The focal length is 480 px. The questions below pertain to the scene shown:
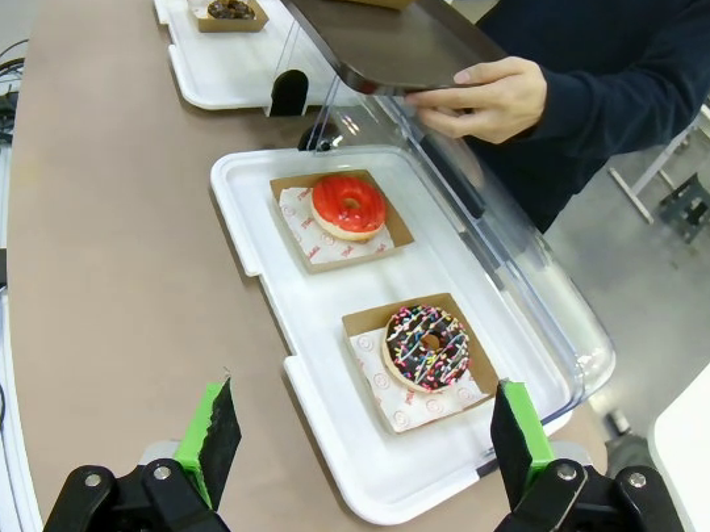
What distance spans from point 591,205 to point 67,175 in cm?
279.4

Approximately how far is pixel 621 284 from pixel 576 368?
234.5cm

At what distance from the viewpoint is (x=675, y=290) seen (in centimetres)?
246.7

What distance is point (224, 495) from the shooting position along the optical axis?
1.197 feet

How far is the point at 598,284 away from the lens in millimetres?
2228

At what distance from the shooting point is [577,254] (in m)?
2.31

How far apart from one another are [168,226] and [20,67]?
0.66 m

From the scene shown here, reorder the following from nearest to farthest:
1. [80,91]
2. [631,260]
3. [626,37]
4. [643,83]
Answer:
1. [643,83]
2. [626,37]
3. [80,91]
4. [631,260]

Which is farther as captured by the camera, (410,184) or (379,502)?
(410,184)

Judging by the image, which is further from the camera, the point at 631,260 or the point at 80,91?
the point at 631,260

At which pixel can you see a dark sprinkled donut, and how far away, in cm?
(425, 347), 47.2 cm

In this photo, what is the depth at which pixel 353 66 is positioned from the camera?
41.7cm

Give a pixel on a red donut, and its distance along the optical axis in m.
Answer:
(347, 206), 0.567 m

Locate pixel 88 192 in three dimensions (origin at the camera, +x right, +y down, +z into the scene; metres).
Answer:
(-0.316, -0.087, 0.502)

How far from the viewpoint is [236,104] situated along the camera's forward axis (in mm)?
643

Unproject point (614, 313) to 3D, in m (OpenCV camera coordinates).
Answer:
(1.300, 0.239, 2.142)

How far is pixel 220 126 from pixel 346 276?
0.29 meters

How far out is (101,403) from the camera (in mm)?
374

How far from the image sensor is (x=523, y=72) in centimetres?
43.1
